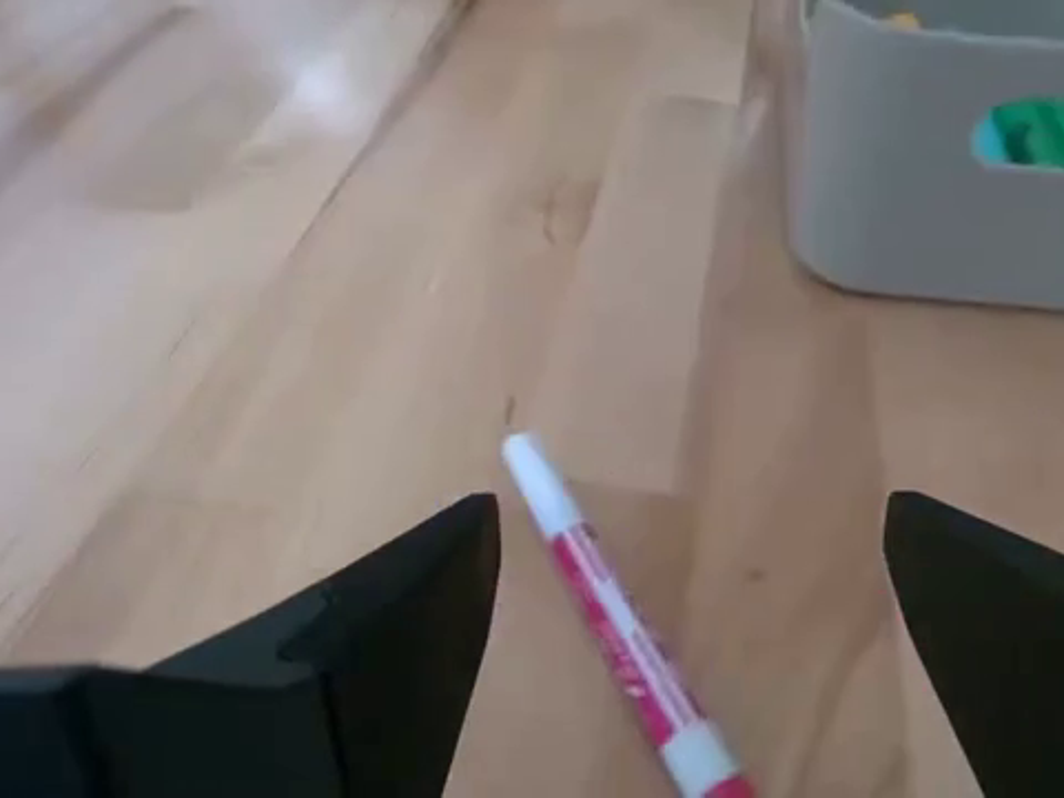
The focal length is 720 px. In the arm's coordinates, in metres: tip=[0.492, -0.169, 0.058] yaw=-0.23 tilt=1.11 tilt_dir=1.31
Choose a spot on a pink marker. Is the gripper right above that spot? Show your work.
Pink marker: pixel (681, 732)
Where the gripper would land: (675, 662)
Gap right in the image ≈ 0.000 m
Gap up in the image ≈ -0.014 m
Image right, in the arm's axes = (cos(yaw), sin(yaw)) = (cos(-0.23), sin(-0.23)) = (0.974, -0.228)
Image up, in the arm's axes = (-sin(yaw), cos(yaw)) = (0.228, 0.974)
Move = gap right × image right + gap up × image up = 0.000 × (0.974, -0.228) + (-0.014) × (0.228, 0.974) = (-0.003, -0.014) m
Target = tip + move = (0.492, -0.169) + (-0.003, -0.014) = (0.489, -0.183) m
Length of the move = √((-0.003)² + (-0.014)²) = 0.014 m
Lined up (within 0.02 m)? 0.014 < 0.02, so yes
